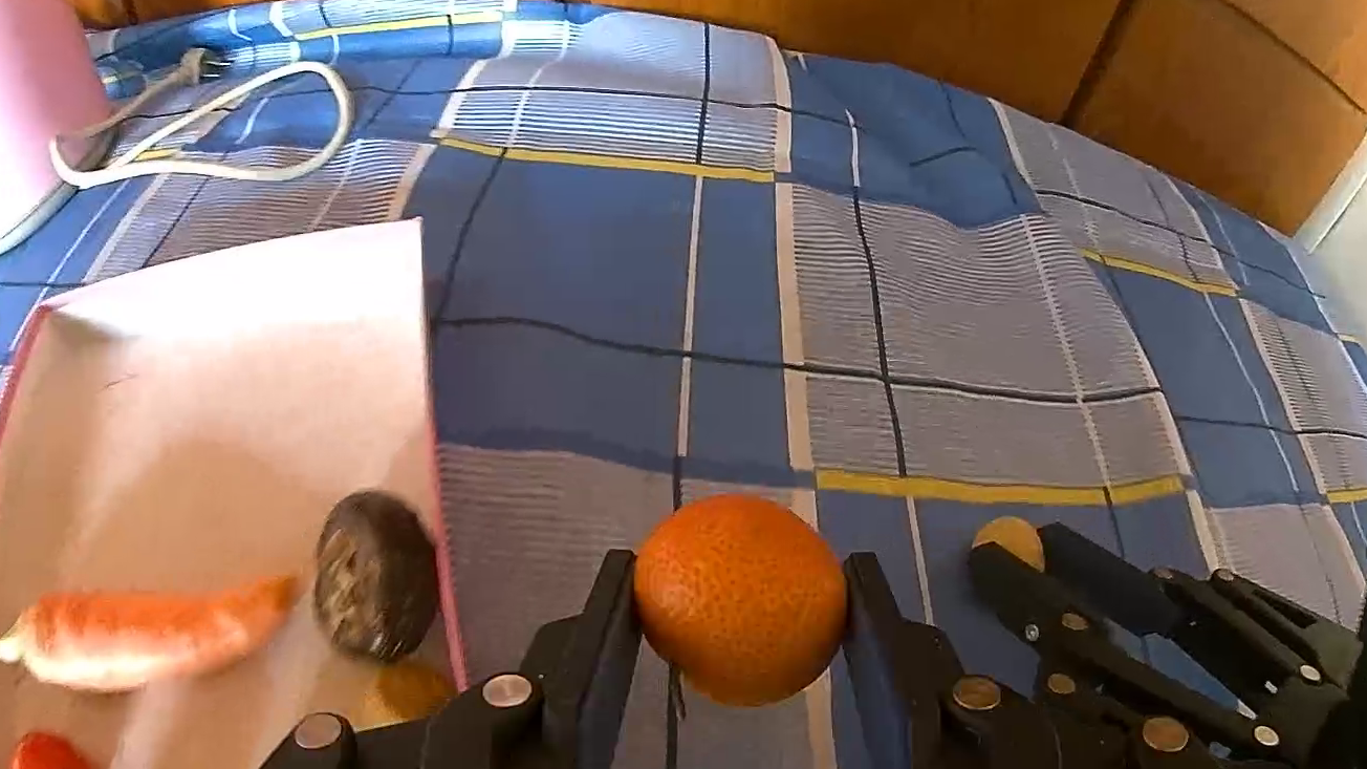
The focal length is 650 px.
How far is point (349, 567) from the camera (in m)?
0.13
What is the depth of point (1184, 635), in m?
0.15
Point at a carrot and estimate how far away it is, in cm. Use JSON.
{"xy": [210, 626], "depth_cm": 12.0}
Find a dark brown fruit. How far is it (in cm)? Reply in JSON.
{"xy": [378, 583], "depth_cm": 13.0}
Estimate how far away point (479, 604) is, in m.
0.17
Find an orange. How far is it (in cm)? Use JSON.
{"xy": [740, 593], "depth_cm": 10.0}
